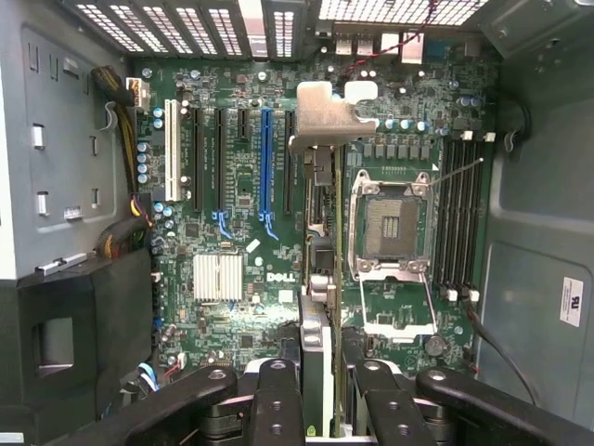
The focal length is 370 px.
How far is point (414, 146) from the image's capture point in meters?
0.33

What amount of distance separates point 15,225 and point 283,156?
202 mm

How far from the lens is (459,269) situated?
0.34 m

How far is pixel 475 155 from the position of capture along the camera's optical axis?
0.33 metres

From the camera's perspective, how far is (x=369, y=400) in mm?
90

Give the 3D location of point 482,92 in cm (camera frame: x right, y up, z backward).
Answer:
(16.7, 12.2, -32.6)

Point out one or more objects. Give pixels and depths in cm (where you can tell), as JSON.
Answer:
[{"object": "gpu", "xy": [322, 251]}, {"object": "open CPU socket", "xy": [389, 223], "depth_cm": 33.6}, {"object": "motherboard", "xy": [233, 307], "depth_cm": 34.2}]

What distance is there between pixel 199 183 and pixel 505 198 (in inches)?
10.65

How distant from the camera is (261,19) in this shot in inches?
9.38

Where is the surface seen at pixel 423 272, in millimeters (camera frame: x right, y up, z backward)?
(119, -42, -341)

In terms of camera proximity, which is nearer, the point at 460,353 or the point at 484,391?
the point at 484,391

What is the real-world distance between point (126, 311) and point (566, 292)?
12.20 inches

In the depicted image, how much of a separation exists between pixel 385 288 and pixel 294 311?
0.09 m

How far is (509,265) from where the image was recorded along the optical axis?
30.9 cm

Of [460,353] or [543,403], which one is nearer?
[543,403]

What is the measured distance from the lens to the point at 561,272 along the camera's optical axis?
25.0 cm

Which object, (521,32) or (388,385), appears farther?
(521,32)

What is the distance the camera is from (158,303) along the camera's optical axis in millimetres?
339
